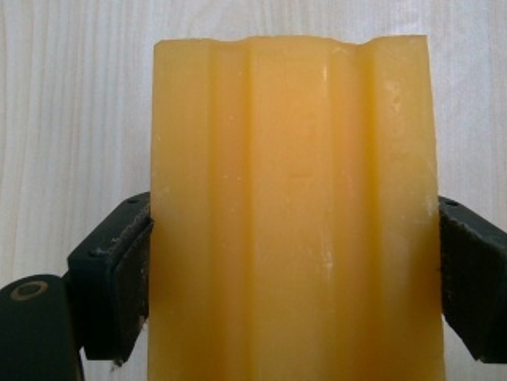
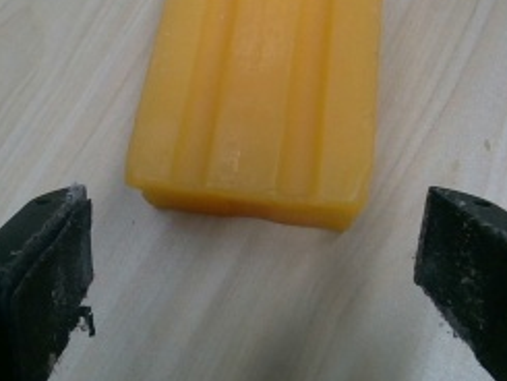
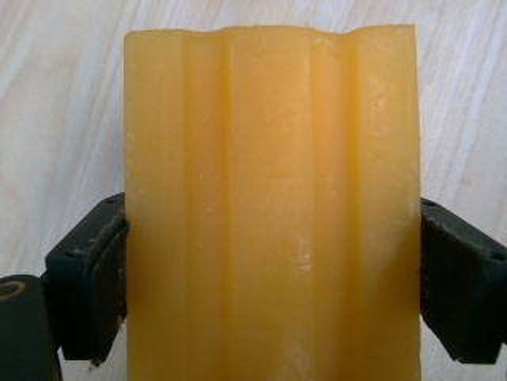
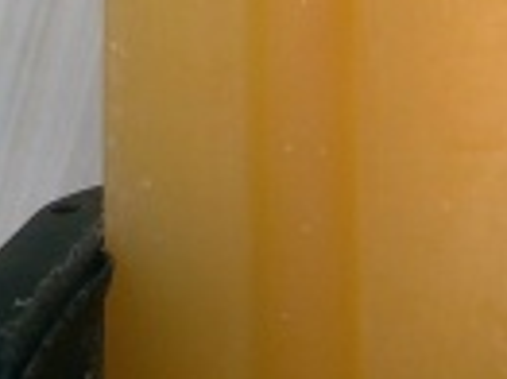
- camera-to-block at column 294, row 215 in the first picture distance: 77 millimetres
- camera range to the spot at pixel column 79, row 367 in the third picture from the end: 141 millimetres
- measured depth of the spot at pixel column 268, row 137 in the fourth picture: 80 millimetres
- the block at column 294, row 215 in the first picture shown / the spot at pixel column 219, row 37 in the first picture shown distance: 130 millimetres
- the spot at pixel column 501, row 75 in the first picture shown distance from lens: 168 millimetres
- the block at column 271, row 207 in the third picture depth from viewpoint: 77 millimetres
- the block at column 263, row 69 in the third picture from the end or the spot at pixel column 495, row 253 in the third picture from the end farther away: the block at column 263, row 69 in the third picture from the end
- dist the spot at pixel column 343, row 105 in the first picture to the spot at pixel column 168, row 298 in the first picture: 60 millimetres
